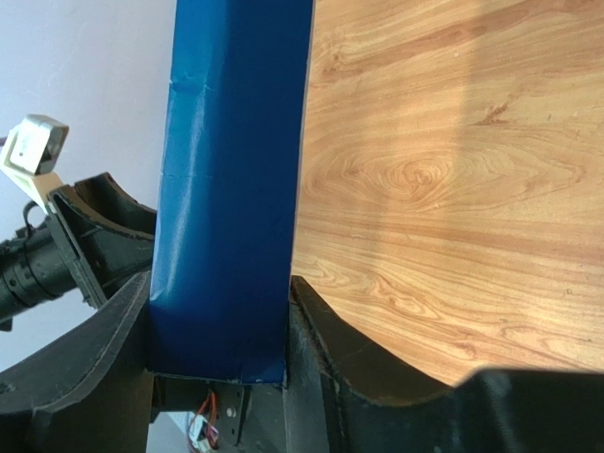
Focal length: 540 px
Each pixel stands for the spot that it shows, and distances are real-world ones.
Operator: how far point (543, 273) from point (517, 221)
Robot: 3.4 centimeters
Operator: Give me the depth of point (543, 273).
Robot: 31.5 centimeters
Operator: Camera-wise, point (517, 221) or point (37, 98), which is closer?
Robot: point (517, 221)
